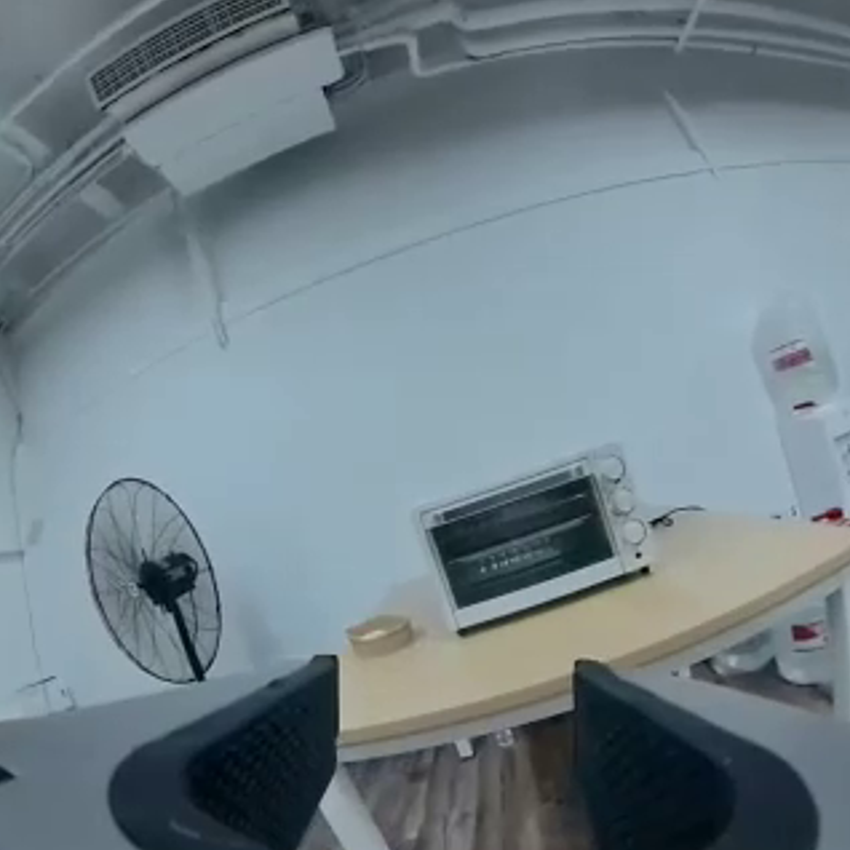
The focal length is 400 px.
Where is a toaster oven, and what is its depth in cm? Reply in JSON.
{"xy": [533, 541], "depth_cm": 76.8}
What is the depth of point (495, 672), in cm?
55.8
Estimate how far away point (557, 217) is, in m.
1.68
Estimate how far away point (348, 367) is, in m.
1.72
